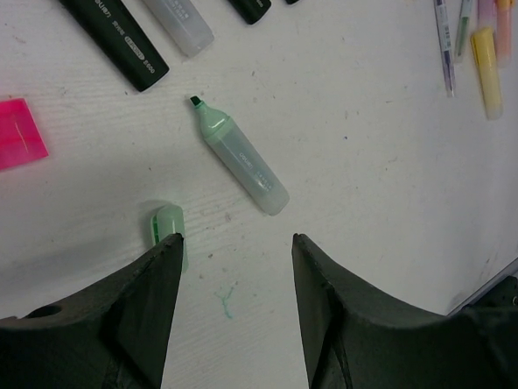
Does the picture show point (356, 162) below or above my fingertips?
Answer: Above
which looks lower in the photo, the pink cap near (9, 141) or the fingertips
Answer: The fingertips
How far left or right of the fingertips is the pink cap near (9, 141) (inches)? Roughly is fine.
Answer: 4in left
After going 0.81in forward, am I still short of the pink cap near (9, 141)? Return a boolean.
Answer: True
